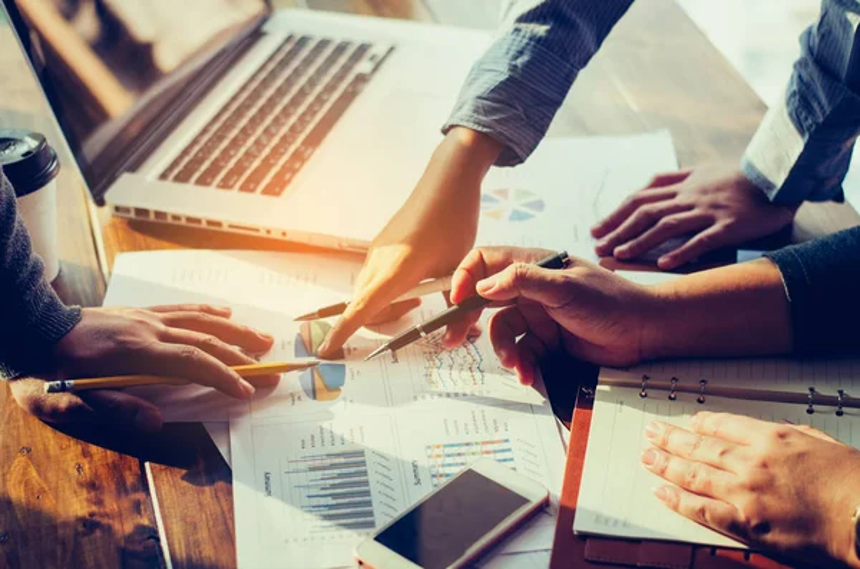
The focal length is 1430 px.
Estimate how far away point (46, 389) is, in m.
0.840
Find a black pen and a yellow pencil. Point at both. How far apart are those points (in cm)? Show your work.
Black pen: at (456, 311), depth ≈ 89.1 cm
Yellow pencil: at (171, 380), depth ≈ 85.4 cm
Gap in the image plane ≈ 17.6 cm
Depth gap = 89.1 - 85.4 = 3.7 cm
Straight-line distance = √(gap in the image plane² + depth gap²) = √(17.6² + 3.7²) = 18.0 cm
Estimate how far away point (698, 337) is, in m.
0.876
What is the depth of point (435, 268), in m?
0.941
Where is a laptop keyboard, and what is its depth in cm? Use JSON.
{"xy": [277, 119], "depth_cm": 109.4}
